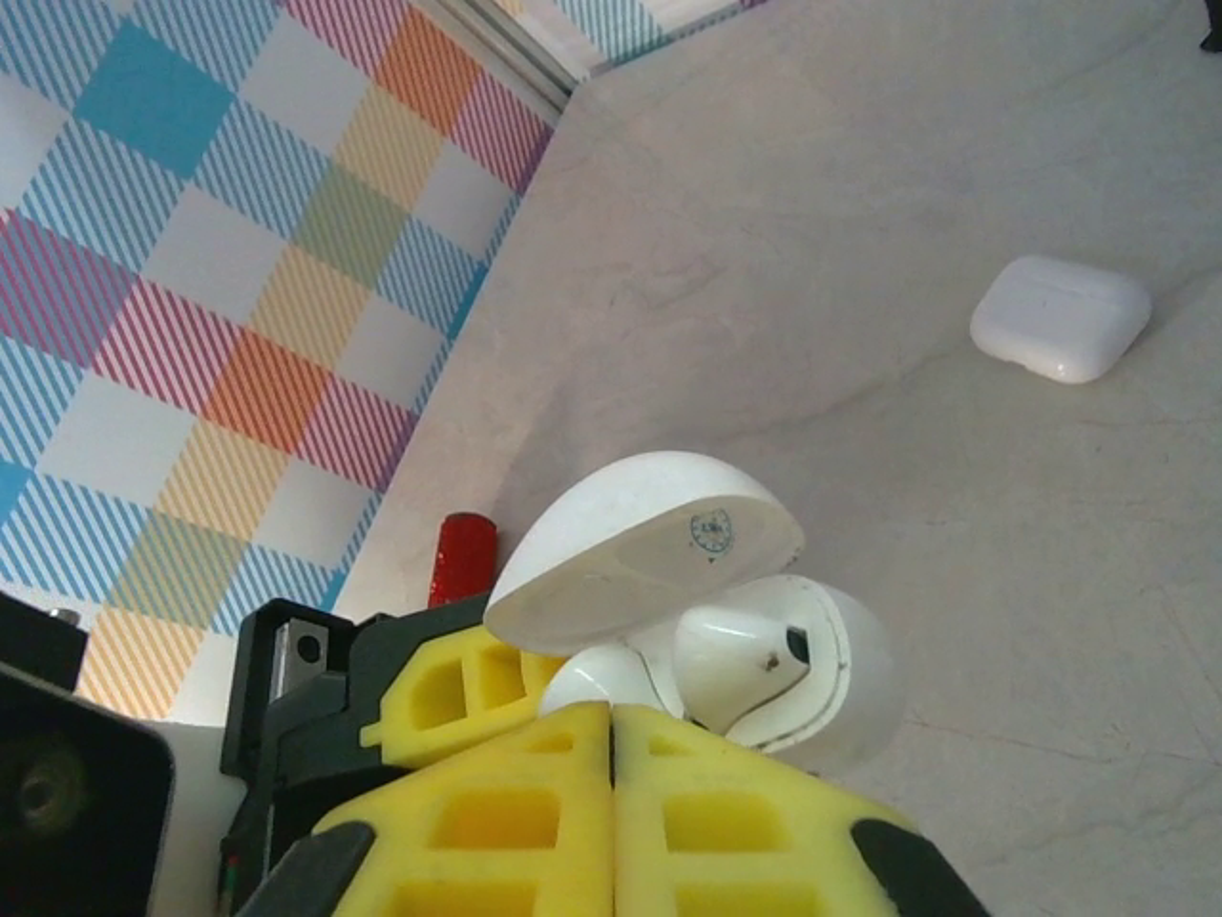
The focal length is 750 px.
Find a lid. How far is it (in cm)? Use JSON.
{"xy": [640, 545], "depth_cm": 9.2}
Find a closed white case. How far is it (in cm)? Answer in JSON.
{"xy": [1060, 316], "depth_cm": 28.5}
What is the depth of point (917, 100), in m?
0.412
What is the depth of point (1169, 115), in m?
0.307
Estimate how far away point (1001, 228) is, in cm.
34.2
